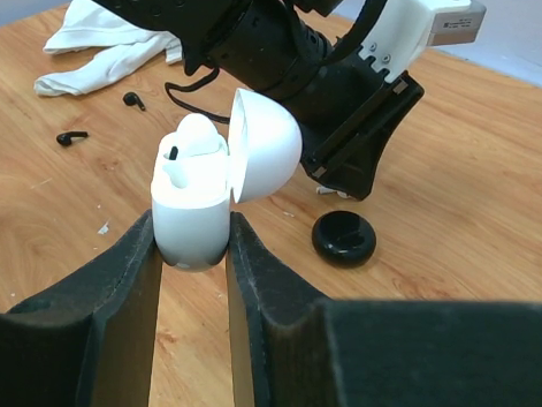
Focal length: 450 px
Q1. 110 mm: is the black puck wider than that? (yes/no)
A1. No

